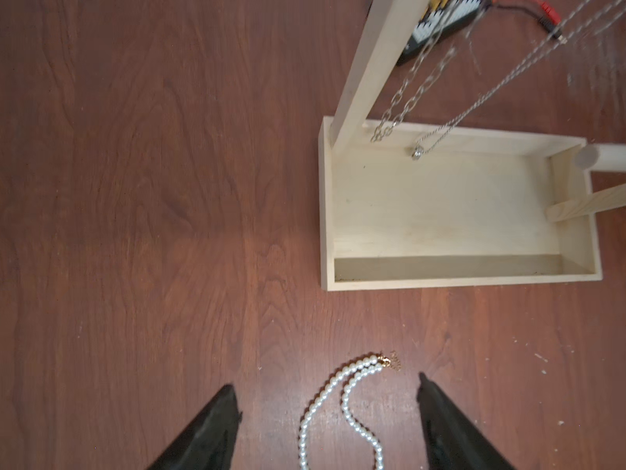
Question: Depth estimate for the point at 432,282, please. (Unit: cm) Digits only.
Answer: 24

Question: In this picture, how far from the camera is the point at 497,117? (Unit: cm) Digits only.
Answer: 31

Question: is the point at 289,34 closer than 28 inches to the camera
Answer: Yes.

